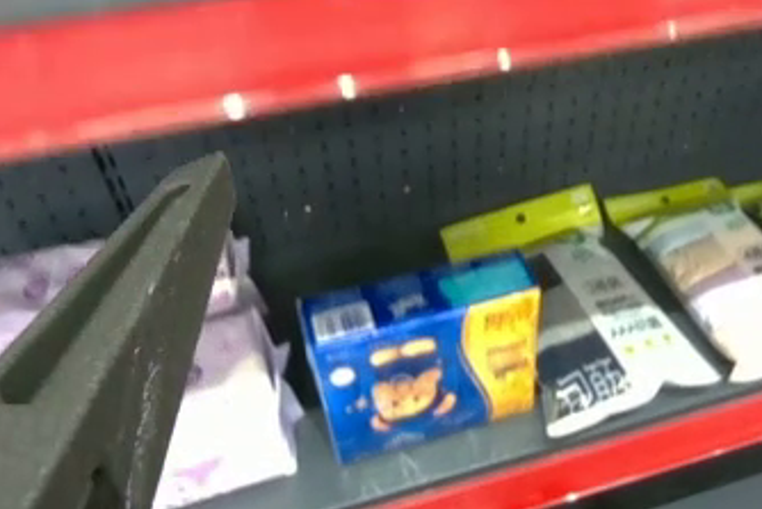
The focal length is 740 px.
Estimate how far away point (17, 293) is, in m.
0.597
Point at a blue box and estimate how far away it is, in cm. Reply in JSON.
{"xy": [420, 338], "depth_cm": 50.2}
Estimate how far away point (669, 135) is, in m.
0.776
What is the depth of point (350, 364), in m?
0.494
